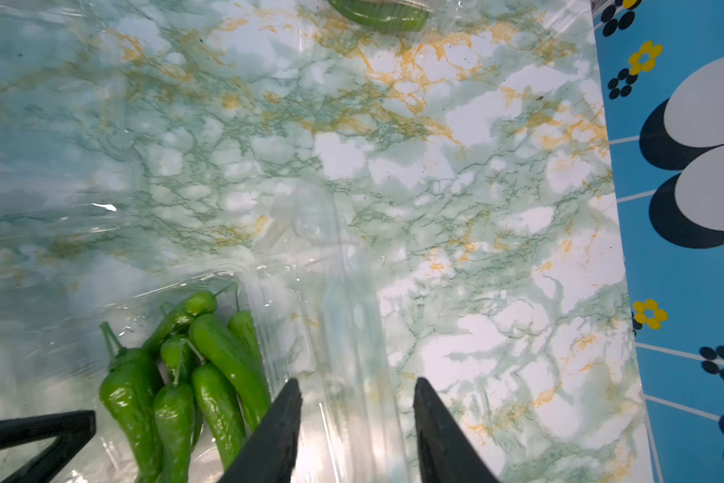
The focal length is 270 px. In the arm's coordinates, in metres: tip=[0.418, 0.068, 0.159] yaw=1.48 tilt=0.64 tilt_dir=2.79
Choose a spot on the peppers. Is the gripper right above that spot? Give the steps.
Peppers: pixel (181, 379)
Where the gripper would land: (315, 329)
Offset right in the picture ≈ -0.092 m
Offset up in the picture ≈ -0.024 m
Picture right, in the arm's axes = (cos(yaw), sin(yaw)) = (cos(1.48), sin(1.48)) = (0.091, 0.996)
Picture up, in the arm's axes = (-sin(yaw), cos(yaw)) = (-0.996, 0.091)
Move = offset right × picture right + offset up × picture up = -0.092 × (0.091, 0.996) + (-0.024) × (-0.996, 0.091) = (0.016, -0.094) m
Target = tip + move = (0.418, 0.068) + (0.016, -0.094) = (0.434, -0.026) m
Length of the move = √(0.016² + (-0.094)²) = 0.095 m
Lined up (within 0.02 m)? 0.095 ≥ 0.02, so no
